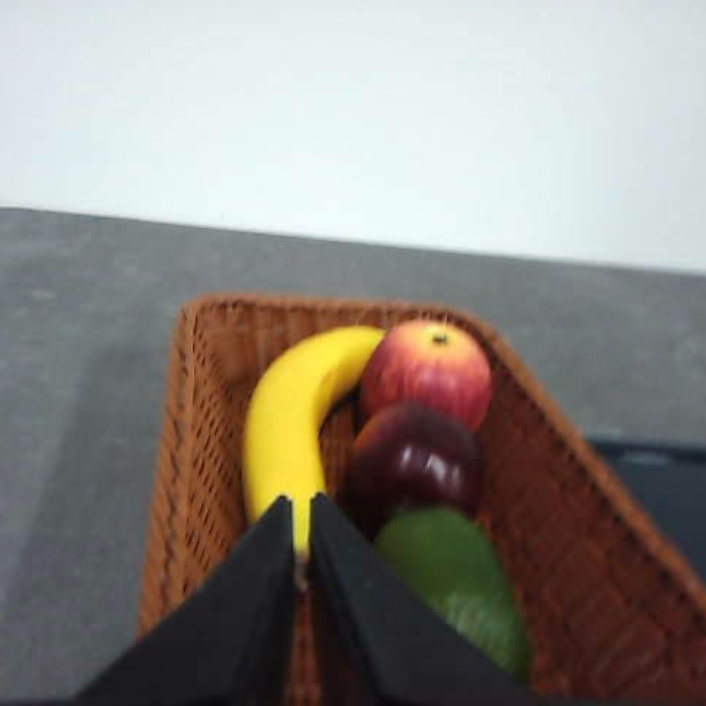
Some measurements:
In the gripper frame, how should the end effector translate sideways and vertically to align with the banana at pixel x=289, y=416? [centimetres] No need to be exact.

left by 1 cm, then down by 7 cm

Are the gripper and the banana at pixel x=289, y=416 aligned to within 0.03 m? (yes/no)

no

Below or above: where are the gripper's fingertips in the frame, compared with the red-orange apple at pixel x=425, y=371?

below

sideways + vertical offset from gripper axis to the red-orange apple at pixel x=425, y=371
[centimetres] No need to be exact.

right by 6 cm, then down by 6 cm

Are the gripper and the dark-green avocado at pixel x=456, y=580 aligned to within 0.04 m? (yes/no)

no

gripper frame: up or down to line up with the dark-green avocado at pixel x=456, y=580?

down

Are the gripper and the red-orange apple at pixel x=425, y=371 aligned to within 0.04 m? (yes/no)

no

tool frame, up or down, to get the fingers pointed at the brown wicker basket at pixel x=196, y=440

down

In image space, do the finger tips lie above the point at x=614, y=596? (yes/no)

yes

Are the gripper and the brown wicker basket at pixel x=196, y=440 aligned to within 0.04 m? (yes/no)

no

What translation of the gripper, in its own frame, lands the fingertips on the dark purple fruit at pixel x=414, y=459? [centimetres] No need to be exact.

right by 5 cm, then down by 7 cm, then forward by 15 cm

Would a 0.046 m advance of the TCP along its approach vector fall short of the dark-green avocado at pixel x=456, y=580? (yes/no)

yes

